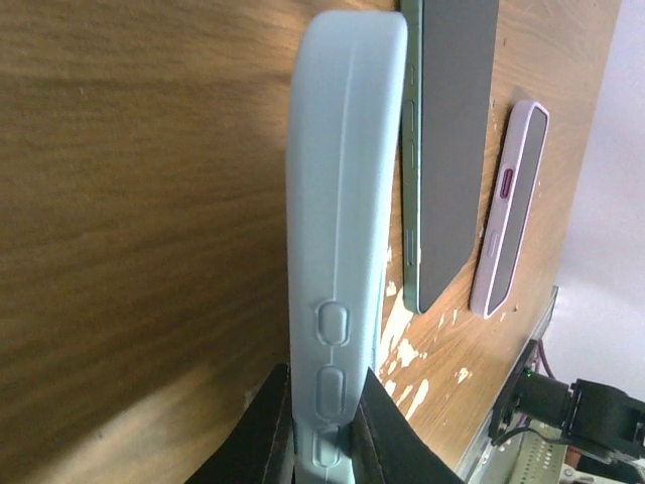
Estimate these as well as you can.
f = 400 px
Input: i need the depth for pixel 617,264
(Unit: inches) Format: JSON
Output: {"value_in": 27.7}
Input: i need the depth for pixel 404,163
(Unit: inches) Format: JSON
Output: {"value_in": 6.0}
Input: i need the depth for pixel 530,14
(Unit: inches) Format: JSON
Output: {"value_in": 9.6}
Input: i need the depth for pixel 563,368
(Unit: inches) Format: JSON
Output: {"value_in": 32.3}
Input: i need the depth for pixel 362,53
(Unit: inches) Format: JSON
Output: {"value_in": 1.7}
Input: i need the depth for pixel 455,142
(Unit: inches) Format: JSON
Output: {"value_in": 6.9}
